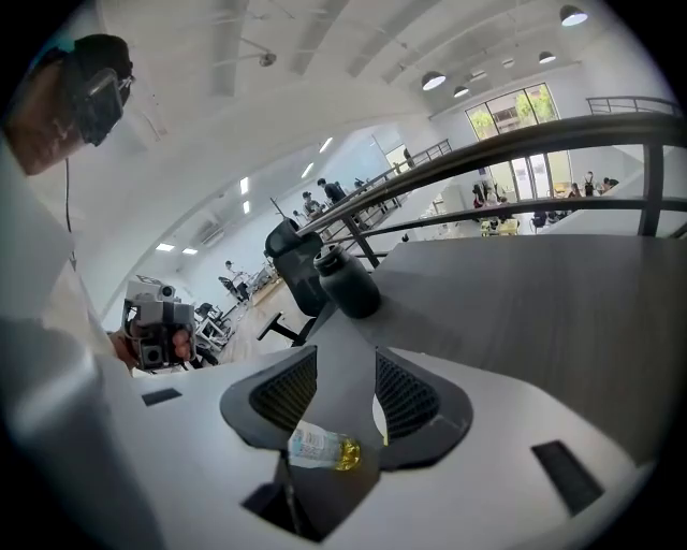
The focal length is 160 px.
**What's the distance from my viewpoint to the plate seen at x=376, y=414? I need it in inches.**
9.6 in

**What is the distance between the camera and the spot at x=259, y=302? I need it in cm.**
149.2 cm

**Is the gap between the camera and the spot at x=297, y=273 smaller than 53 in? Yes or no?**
yes

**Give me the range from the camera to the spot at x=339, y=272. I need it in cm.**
42.6 cm

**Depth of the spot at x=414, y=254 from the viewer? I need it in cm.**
58.3 cm

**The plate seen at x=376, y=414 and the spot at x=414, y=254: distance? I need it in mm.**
519 mm

